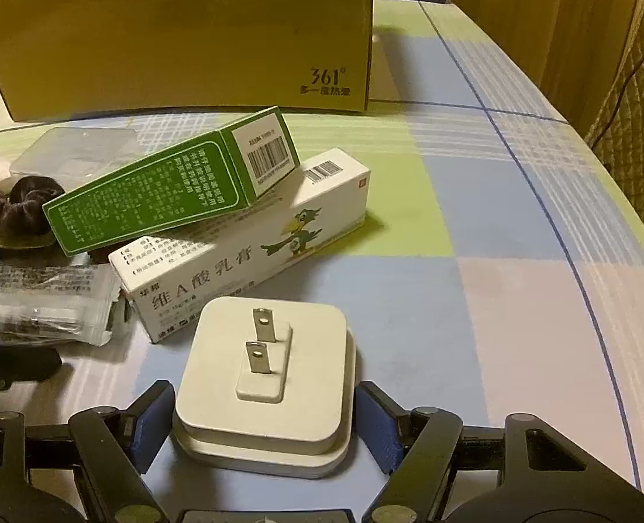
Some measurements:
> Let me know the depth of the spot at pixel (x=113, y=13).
0.25 meters
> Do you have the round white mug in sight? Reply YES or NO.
NO
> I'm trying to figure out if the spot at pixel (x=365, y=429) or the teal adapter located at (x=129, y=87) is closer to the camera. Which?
no teal adapter visible
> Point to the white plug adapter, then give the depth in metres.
(x=261, y=384), 0.12 meters
